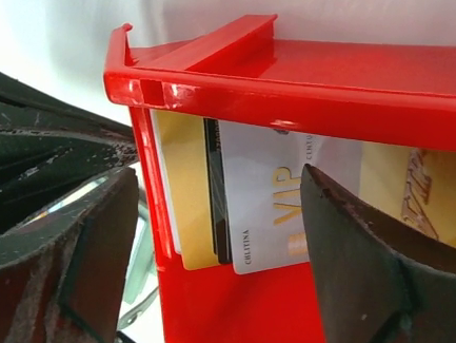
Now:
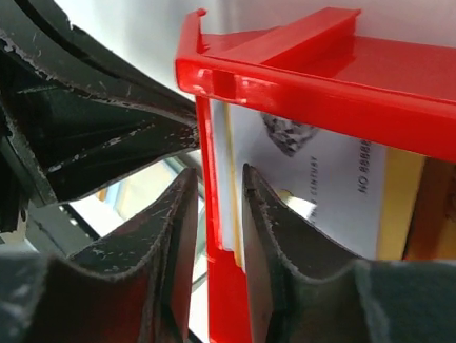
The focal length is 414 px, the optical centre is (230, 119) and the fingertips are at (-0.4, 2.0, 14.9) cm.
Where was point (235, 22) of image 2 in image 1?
[163, 35]
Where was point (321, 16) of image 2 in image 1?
[240, 23]
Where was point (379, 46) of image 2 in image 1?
[297, 47]
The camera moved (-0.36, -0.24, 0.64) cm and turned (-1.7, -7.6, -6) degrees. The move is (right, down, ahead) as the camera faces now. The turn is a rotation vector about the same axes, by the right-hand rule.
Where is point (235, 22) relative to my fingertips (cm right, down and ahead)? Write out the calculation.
Match in image 1: (163, 35)
Lens distortion: small
With the camera's turn undone = (163, 35) rotated by (1.7, 7.6, 6) degrees = (228, 19)
Parallax in x = 228 - 235 = -7 px, too small to triangulate
Depth ≈ 18.9 cm
Right of the camera = (x - centre x) × depth / focal length = (235 - 230) × 18.9 / 414 = 0.2 cm
Down from the camera = (y - centre y) × depth / focal length = (22 - 119) × 18.9 / 414 = -4.4 cm
Offset = (right, down, depth) - fingertips = (0.2, -4.4, 18.9) - (-0.4, 2.0, 14.9) = (0.6, -6.4, 4.0) cm
Between the fingers? no
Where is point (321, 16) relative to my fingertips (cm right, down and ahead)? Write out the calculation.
Match in image 1: (240, 23)
Lens distortion: small
With the camera's turn undone = (240, 23) rotated by (1.7, 7.6, 6) degrees = (307, 13)
Parallax in x = 307 - 321 = -14 px
Pixels from centre = 307 - 230 = 77 px
Depth = (focal length × move right - pixels from centre × move ahead) / parallax = (414 × (-0.36) - 77 × 0.64) / (-14) = (-149.04 - 49.28) / (-14) = -198.32 / (-14) = 14.2 cm
Right of the camera = (x - centre x) × depth / focal length = (321 - 230) × 14.2 / 414 = 3.1 cm
Down from the camera = (y - centre y) × depth / focal length = (16 - 119) × 14.2 / 414 = -3.5 cm
Offset = (right, down, depth) - fingertips = (3.1, -3.5, 14.2) - (-0.4, 2.0, 14.9) = (3.5, -5.5, -0.7) cm
Between the fingers? no
